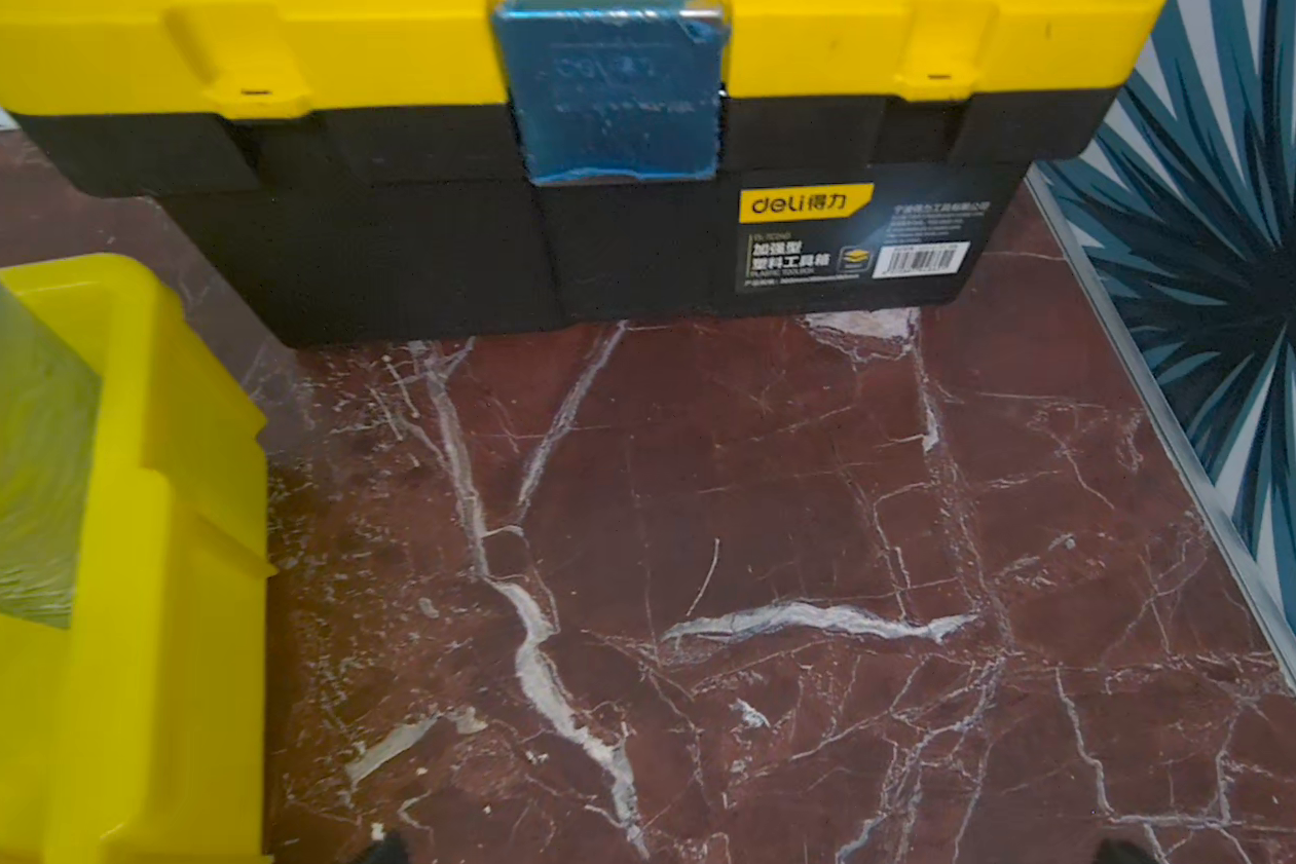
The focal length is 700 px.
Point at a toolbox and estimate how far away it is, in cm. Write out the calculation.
Pixel: (470, 105)
Edges: (10, 111), (1105, 111)
Size in the image = 1105 − 10 = 1095 px
Real size ≈ 34.0 cm
Distance from the camera = focal length × real size / size in the image = 700 × 34.0 / 1095 = 21.7 cm
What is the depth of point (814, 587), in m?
0.294
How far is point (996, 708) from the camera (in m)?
0.278
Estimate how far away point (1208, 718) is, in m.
0.283
